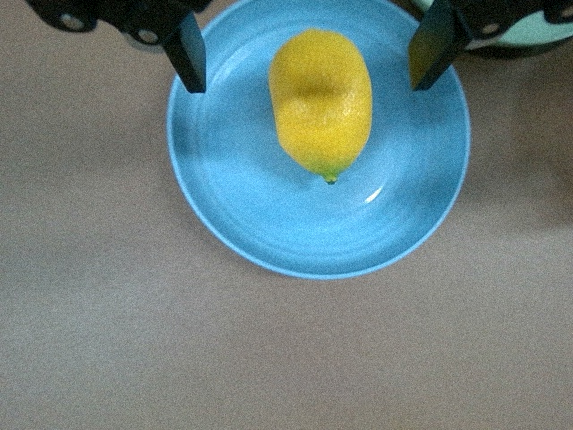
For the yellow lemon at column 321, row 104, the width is 5.6 cm.
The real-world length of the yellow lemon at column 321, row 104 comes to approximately 8.7 cm.
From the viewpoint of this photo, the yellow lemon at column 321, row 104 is 18.2 cm away.
